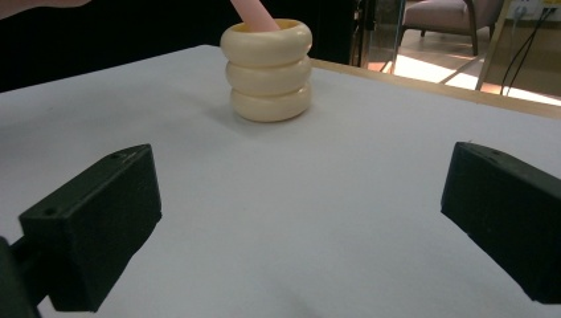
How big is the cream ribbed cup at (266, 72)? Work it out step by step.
Physical size ≈ 9.4 cm
Edges: (266, 32), (266, 121)
Size in pixels = 121 - 32 = 89 px
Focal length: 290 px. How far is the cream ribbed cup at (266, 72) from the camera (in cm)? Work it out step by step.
Distance = focal length * physical size / size in pixels = 290 * 9.4 / 89 = 30.6 cm
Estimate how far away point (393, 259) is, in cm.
17.7
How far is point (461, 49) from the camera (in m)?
2.92
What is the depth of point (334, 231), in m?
0.20
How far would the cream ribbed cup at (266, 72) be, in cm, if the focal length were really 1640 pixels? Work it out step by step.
Distance = focal length * physical size / size in pixels = 1640 * 9.4 / 89 = 173.2 cm
